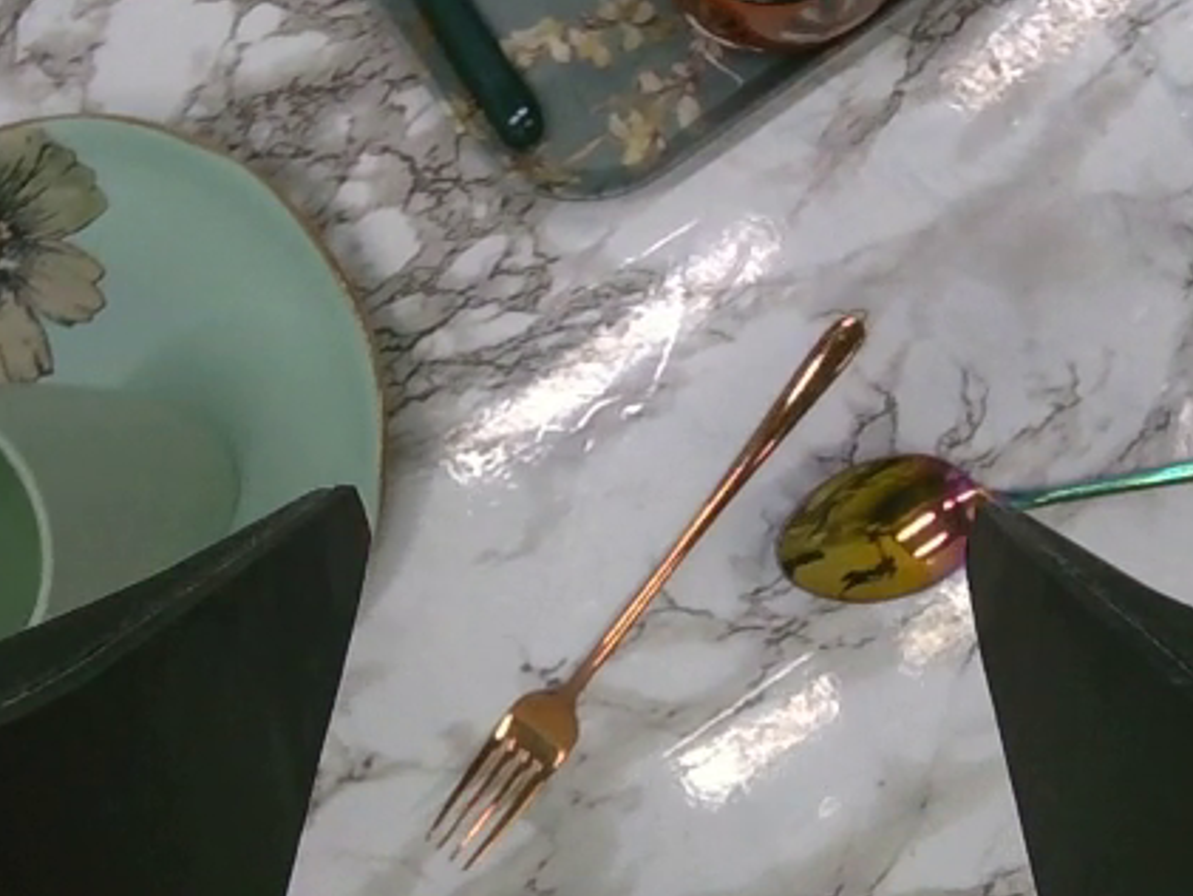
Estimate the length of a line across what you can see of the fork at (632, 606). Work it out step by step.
Physical size ≈ 22.0 cm
Opposite edges: (454, 845), (850, 316)
Size in the image = √((850 − 454)² + (845 − 316)²) = 661 px
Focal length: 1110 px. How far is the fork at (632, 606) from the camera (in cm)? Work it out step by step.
Distance from the camera = focal length × physical size ÷ size in the image = 1110 × 22.0 ÷ 661 = 36.9 cm
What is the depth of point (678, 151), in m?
0.341
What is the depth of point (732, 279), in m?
0.345
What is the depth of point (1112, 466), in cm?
33.6
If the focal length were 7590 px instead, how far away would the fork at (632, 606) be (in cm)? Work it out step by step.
Distance from the camera = focal length × physical size ÷ size in the image = 7590 × 22.0 ÷ 661 = 252.6 cm
